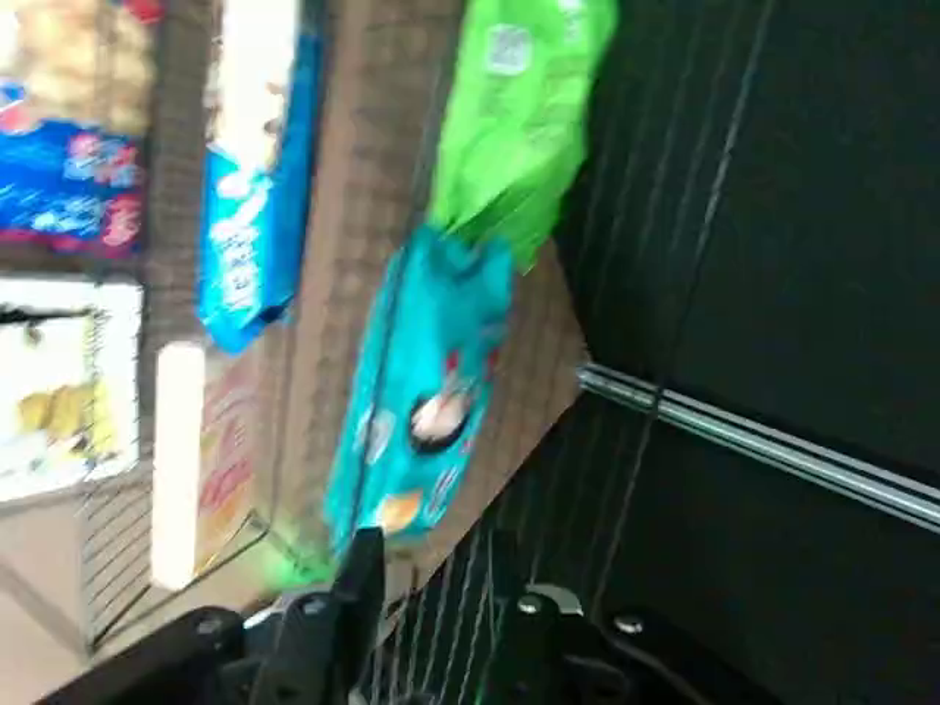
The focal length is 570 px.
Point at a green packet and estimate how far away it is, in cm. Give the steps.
Pixel: (510, 150)
Edge pixels: (448, 106), (585, 139)
Size in the image = √((585 − 448)² + (139 − 106)²) = 141 px
Actual size ≈ 5.4 cm
Depth = focal length × actual size ÷ size in the image = 570 × 5.4 ÷ 141 = 21.8 cm
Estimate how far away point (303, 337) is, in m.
0.598
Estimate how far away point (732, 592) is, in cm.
75.7
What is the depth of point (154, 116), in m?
0.424
